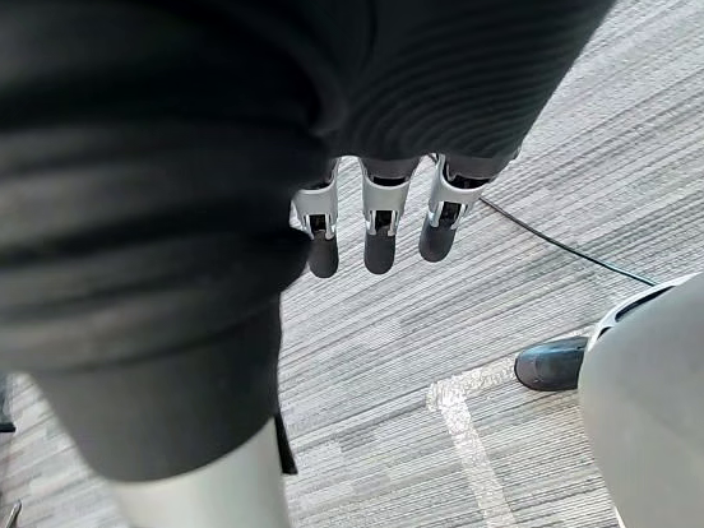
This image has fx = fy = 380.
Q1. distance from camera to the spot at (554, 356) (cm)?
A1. 48.5

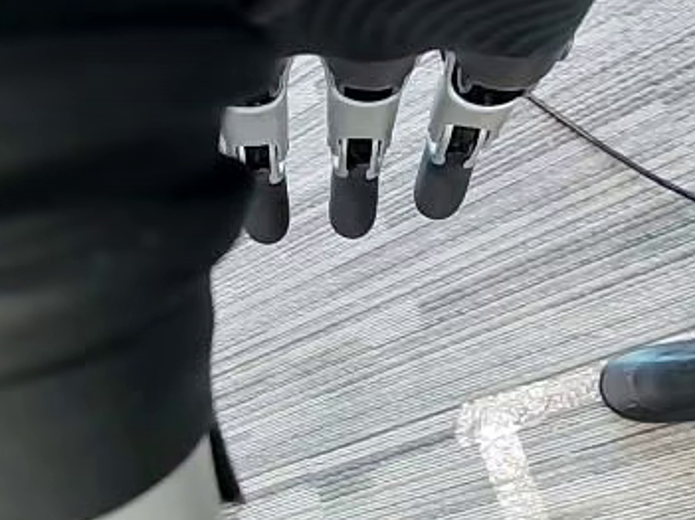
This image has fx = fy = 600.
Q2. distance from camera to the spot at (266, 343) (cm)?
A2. 70.3

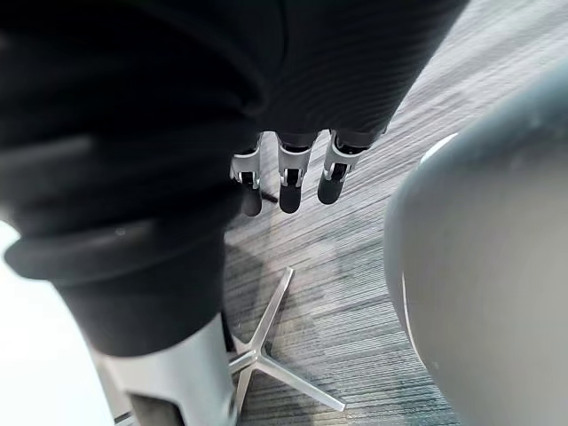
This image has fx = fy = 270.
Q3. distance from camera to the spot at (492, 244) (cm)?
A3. 13.1

